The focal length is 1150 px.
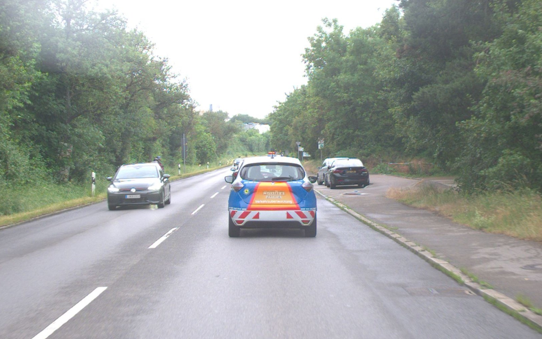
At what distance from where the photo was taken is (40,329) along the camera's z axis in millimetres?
10201

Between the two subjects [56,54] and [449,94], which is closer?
[449,94]

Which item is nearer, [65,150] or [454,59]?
[454,59]

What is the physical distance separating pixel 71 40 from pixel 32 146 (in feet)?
19.0

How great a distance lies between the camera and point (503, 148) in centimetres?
2999

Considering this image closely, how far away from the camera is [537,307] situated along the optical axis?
37.0 ft

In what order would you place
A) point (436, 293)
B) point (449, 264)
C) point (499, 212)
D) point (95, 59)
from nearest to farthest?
point (436, 293), point (449, 264), point (499, 212), point (95, 59)

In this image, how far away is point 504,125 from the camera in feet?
88.4

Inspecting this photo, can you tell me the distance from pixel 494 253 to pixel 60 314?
8009 millimetres

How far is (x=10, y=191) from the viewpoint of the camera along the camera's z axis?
38.1 m

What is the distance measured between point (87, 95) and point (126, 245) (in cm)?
3570

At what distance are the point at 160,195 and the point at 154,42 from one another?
1195 inches

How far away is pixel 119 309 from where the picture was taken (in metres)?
11.4

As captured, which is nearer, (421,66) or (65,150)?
(421,66)

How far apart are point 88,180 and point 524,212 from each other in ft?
118

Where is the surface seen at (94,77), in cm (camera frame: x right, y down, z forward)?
(-802, -415, 5215)

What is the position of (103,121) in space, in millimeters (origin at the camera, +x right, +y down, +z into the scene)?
(-8230, -2331, 56289)

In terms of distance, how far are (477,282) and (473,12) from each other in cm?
1886

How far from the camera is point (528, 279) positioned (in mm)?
14125

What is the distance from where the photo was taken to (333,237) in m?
21.9

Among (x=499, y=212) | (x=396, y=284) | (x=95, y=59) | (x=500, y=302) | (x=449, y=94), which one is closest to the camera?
(x=500, y=302)

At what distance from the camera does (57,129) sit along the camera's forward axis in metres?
54.1

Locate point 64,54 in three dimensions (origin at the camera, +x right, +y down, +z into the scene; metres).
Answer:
(-9.55, -5.31, 53.25)
